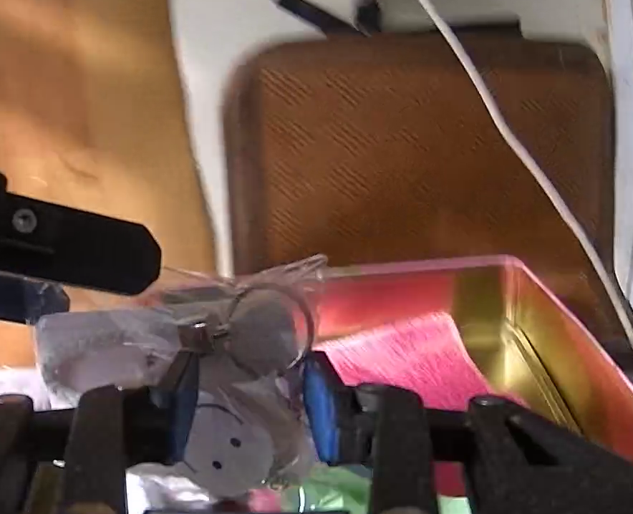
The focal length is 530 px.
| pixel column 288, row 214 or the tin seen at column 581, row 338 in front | The tin seen at column 581, row 338. |
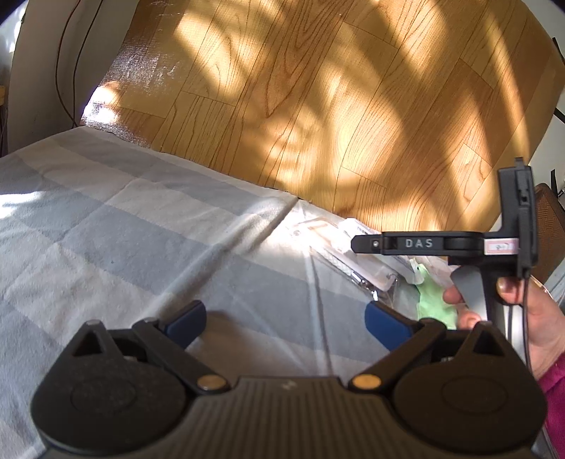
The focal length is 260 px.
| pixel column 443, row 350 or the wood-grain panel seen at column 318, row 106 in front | Pixel column 443, row 350. |
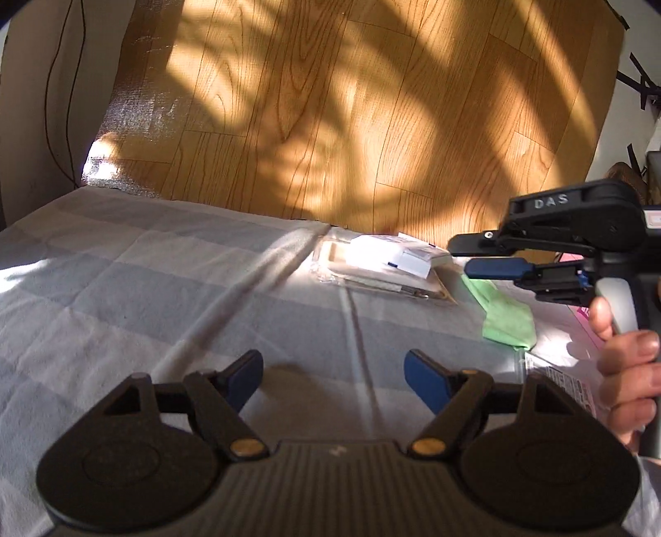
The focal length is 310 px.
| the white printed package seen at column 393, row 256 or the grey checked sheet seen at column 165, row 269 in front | The grey checked sheet. |
